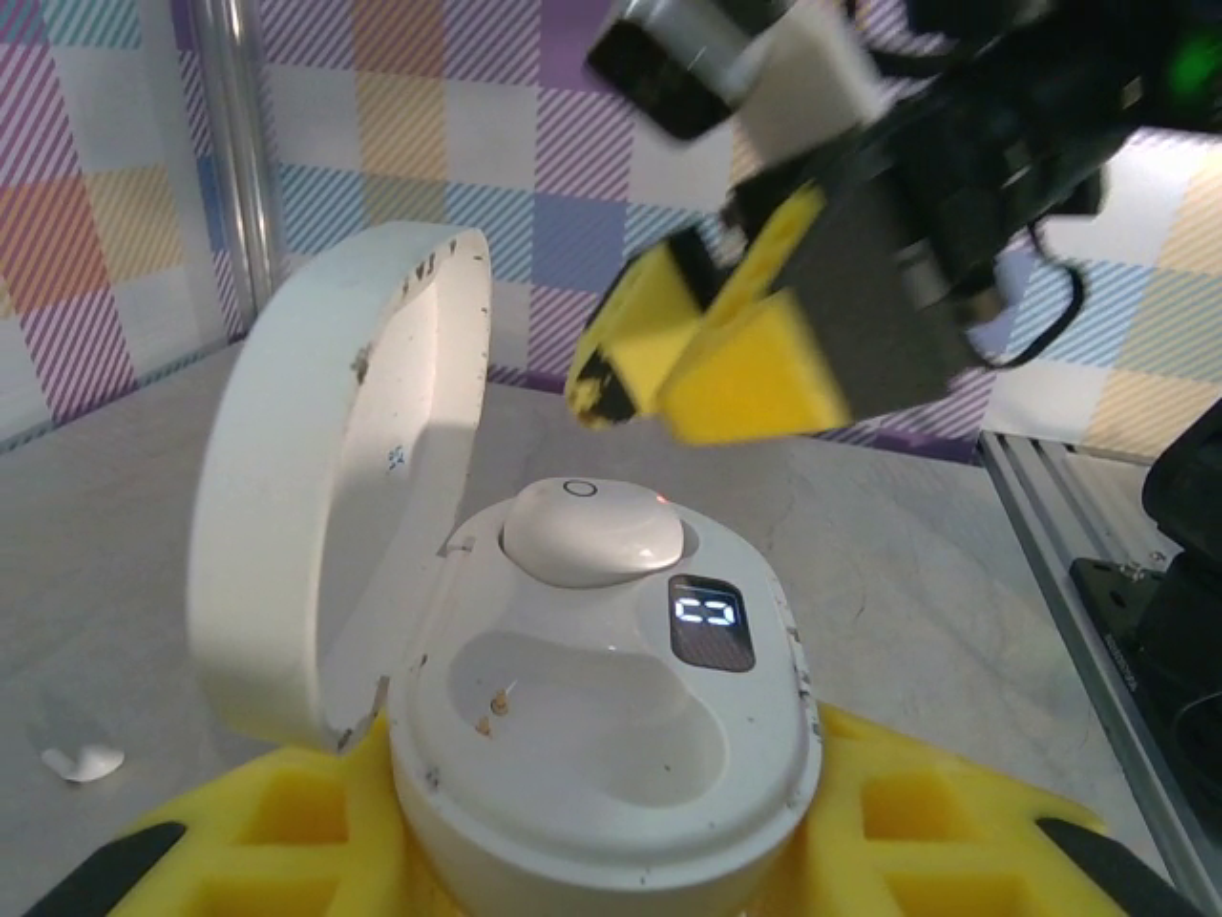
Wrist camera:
Q: How big is the seated white earbud at pixel (589, 535) along its longest side? (in millimeters) Roughly is fine. Use a full sentence.
A: Taking its longest dimension, the seated white earbud at pixel (589, 535) measures about 21 mm.
Q: Between the seated white earbud at pixel (589, 535) and the open charging case at pixel (573, 767), which is nearer the lens? Use a full sentence.
A: Looking at the open charging case at pixel (573, 767) and the seated white earbud at pixel (589, 535), the camera sits closer to the open charging case.
Q: Find the distance between the small dark display at pixel (703, 623) and the camera. (in millimeters) Roughly is fine. Use a full sentence.
A: The small dark display at pixel (703, 623) appears at a camera distance of 76 mm.
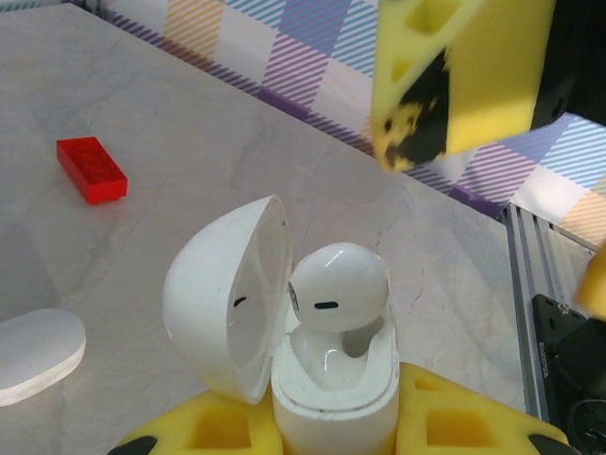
Q: How big is the red brick at pixel (91, 170) along its longest side? (in millimeters) Roughly is fine. Use a full sentence.
A: Taking its longest dimension, the red brick at pixel (91, 170) measures about 67 mm.
Q: Between the lid at pixel (225, 295) and the red brick at pixel (91, 170), which is nearer the lens? Use a full sentence.
A: Looking at the red brick at pixel (91, 170) and the lid at pixel (225, 295), the camera sits closer to the lid.
Q: Find the distance between the white charging case at pixel (333, 397) and the camera. (in millimeters) Roughly is fine. Use a full sentence.
A: The white charging case at pixel (333, 397) appears at a camera distance of 59 mm.
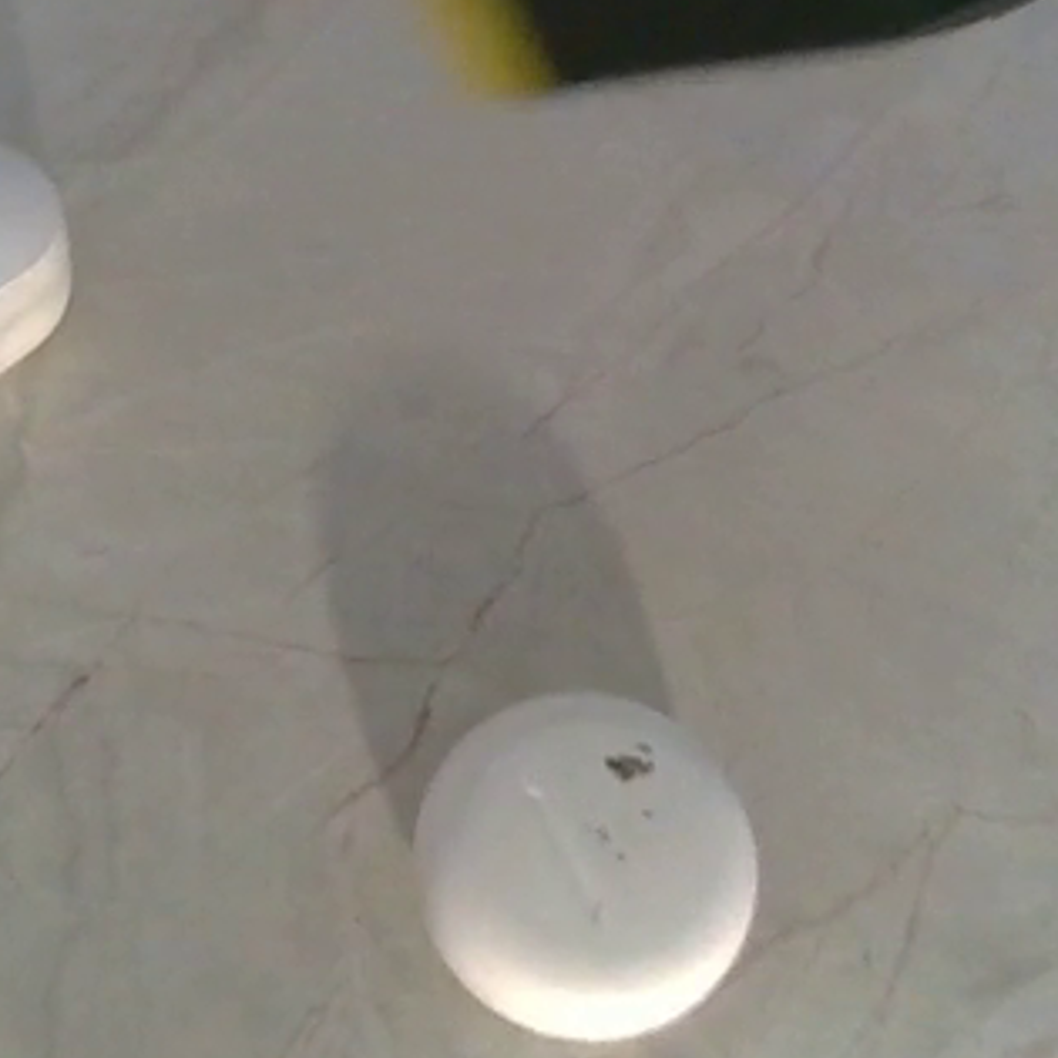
Q: Find the distance between the round white case at pixel (586, 861) and the camera. (in millimeters) Roughly is fine. Use a full sentence.
A: The round white case at pixel (586, 861) appears at a camera distance of 182 mm.
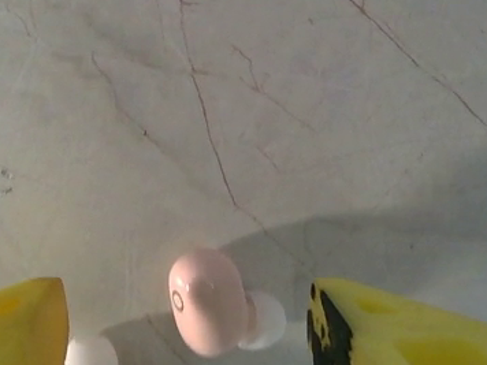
Q: Find the distance between the pale pink earbud at pixel (208, 300) and the camera. (in millimeters) Roughly is fine. Use a full sentence.
A: The pale pink earbud at pixel (208, 300) appears at a camera distance of 111 mm.
